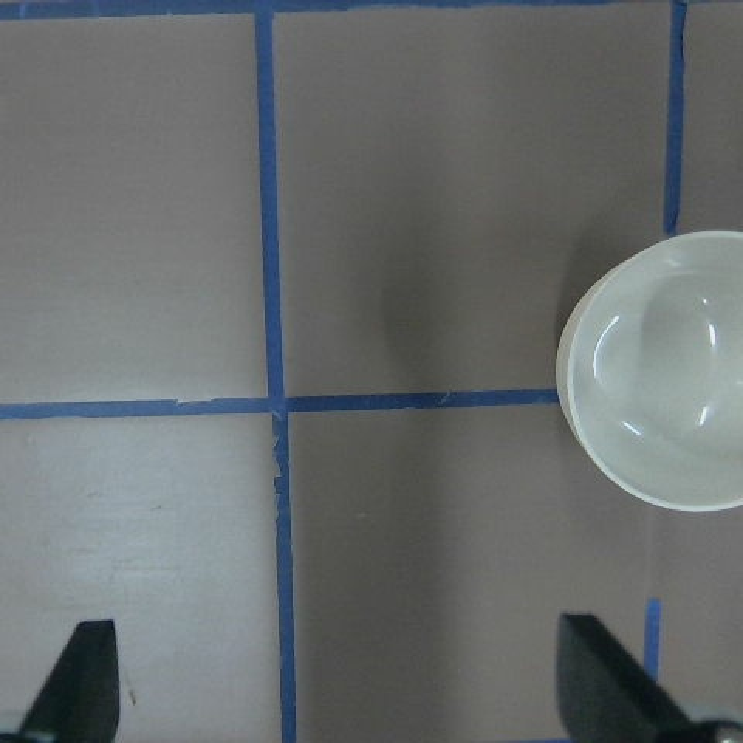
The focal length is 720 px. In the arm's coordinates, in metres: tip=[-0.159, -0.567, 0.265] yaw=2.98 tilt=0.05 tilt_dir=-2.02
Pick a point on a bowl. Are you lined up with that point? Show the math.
Bowl: at (663, 349)
Spot straight below the gripper: (294, 435)
Gap right in the image ≈ 0.230 m
Gap up in the image ≈ 0.049 m
Image right, in the arm's axes = (cos(yaw), sin(yaw)) = (cos(2.98), sin(2.98)) = (-0.987, 0.161)
Image up, in the arm's axes = (-sin(yaw), cos(yaw)) = (-0.161, -0.987)
Move = gap right × image right + gap up × image up = 0.230 × (-0.987, 0.161) + 0.049 × (-0.161, -0.987) = (-0.235, -0.011) m
New position = tip + move = (-0.159, -0.567) + (-0.235, -0.011) = (-0.394, -0.578) m
Length of the move = √((-0.235)² + (-0.011)²) = 0.235 m
Lined up (within 0.02 m)? 0.235 ≥ 0.02, so no
